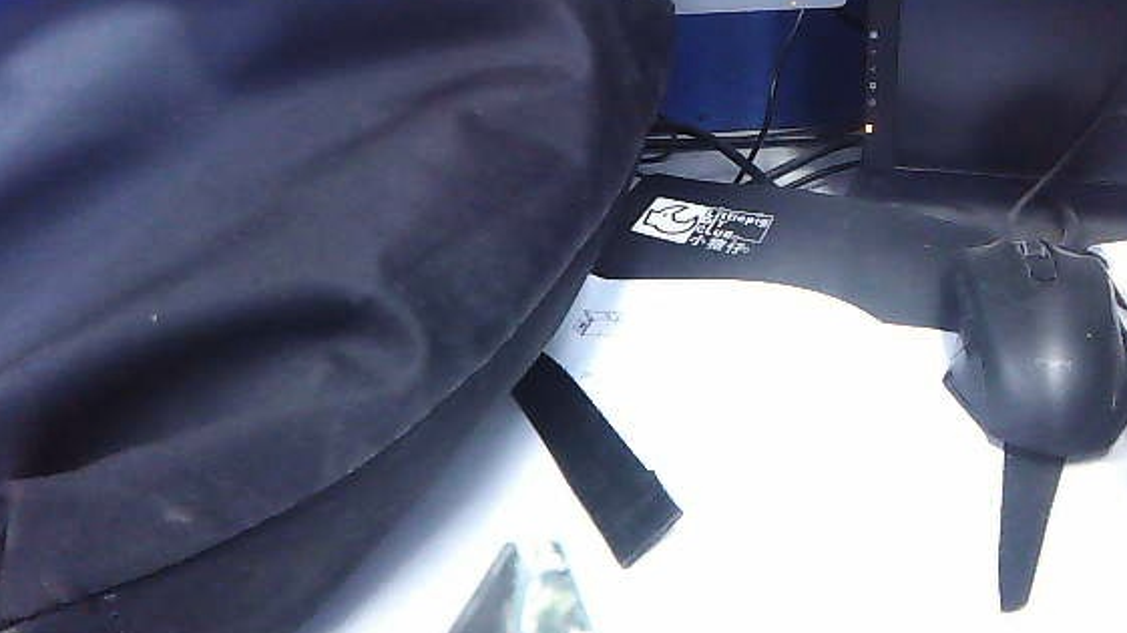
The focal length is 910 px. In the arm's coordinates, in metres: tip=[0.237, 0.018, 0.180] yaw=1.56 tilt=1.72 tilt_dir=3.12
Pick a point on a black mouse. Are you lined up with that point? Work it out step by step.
Black mouse: at (1035, 348)
Going straight down, the gripper lands: below the image
Offset right in the image ≈ 0.156 m
Offset up in the image ≈ 0.235 m
Image right, in the arm's axes = (cos(yaw), sin(yaw)) = (cos(1.56), sin(1.56)) = (0.011, 1.000)
Image up, in the arm's axes = (-sin(yaw), cos(yaw)) = (-1.000, 0.011)
Move = offset right · image right + offset up · image up = 0.156 · (0.011, 1.000) + 0.235 · (-1.000, 0.011) = (-0.233, 0.159) m
Target = tip + move = (0.237, 0.018) + (-0.233, 0.159) = (0.004, 0.177) m
Distance to move = √((-0.233)² + 0.159²) = 0.282 m
Lined up (within 0.02 m)? 0.282 ≥ 0.02, so no
